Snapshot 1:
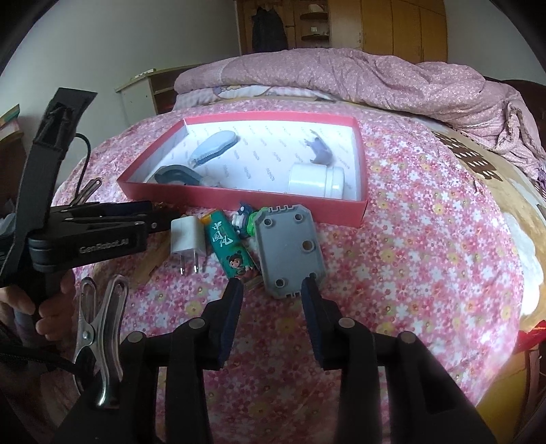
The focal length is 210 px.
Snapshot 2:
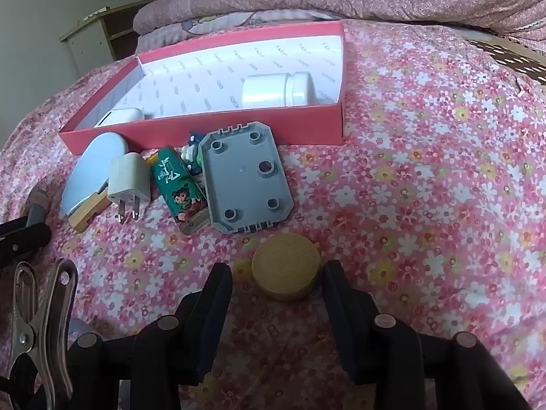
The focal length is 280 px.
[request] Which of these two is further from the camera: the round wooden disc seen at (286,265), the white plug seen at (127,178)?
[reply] The white plug.
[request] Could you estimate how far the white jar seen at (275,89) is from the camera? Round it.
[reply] 16 cm.
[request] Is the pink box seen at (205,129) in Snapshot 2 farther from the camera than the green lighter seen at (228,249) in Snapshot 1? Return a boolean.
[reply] True
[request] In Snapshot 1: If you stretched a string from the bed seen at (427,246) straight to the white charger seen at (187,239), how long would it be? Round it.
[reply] 20 cm.
